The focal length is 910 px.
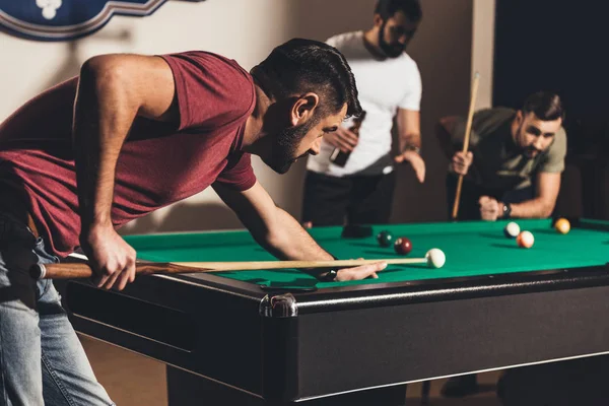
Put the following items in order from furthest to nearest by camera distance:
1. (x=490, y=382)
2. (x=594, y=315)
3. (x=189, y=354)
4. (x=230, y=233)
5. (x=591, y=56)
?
(x=591, y=56) > (x=490, y=382) > (x=230, y=233) > (x=594, y=315) > (x=189, y=354)

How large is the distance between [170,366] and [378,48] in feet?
6.44

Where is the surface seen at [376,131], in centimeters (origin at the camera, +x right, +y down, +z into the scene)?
(32, -32, 402)

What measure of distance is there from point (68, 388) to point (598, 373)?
5.19 ft

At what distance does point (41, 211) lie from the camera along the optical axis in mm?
1538

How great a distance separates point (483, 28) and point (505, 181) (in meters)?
1.52

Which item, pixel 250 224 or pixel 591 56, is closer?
pixel 250 224

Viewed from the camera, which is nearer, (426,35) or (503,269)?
(503,269)

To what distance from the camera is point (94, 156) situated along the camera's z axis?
1423 mm

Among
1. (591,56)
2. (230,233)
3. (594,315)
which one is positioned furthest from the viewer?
(591,56)

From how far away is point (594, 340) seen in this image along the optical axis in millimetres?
2113

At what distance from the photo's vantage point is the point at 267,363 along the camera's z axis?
5.36 ft

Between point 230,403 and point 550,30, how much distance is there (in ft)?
10.8

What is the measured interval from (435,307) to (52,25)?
269 cm

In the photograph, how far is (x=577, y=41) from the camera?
15.1ft

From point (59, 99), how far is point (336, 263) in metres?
0.74

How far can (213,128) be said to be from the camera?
5.26ft

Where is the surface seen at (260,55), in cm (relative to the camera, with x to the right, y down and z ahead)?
(-22, -73, 450)

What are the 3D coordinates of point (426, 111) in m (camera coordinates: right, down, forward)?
(0.69, -0.52, 5.11)

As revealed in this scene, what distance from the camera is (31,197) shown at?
4.97ft

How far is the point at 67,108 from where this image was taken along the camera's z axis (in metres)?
1.54

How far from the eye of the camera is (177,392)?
7.66 feet

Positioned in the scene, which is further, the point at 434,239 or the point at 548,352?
the point at 434,239
